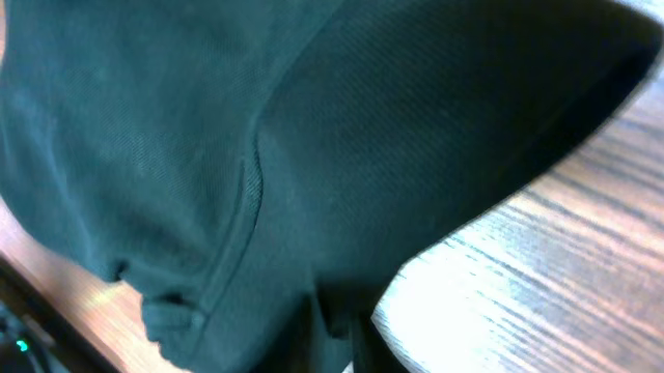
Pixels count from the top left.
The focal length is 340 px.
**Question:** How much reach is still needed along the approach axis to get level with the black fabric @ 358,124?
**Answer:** around 39 millimeters

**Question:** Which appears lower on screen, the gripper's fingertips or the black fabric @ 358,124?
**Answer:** the gripper's fingertips

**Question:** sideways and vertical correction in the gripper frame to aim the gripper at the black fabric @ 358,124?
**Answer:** right: 10 millimeters, up: 43 millimeters

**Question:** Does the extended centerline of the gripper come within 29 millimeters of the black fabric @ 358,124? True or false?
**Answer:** false

